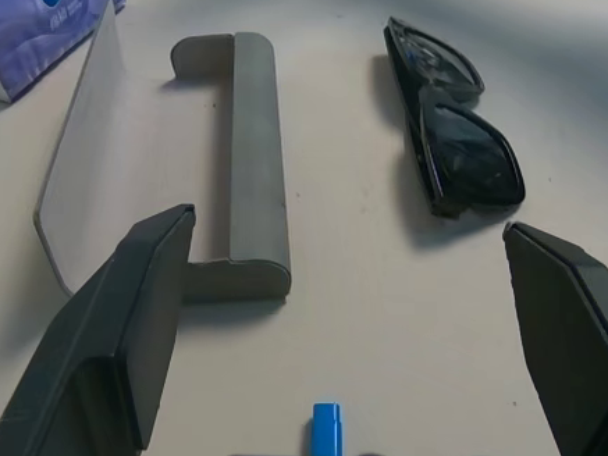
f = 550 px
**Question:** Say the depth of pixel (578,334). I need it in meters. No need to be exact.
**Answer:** 0.09 meters

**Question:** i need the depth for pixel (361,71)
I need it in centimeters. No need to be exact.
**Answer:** 33 centimeters

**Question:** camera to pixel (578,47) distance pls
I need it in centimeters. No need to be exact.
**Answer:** 34 centimeters

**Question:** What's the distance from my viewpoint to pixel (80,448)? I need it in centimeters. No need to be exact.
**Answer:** 8 centimeters

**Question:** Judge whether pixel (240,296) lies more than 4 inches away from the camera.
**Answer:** yes

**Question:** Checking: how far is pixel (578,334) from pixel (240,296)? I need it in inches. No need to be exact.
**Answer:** 6 inches

